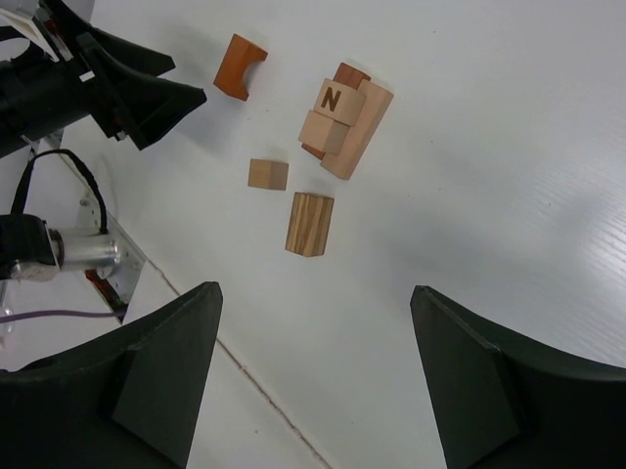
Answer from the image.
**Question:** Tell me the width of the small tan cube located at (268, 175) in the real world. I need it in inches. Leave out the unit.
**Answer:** 1.5

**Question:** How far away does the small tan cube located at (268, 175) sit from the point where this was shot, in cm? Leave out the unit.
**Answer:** 39.6

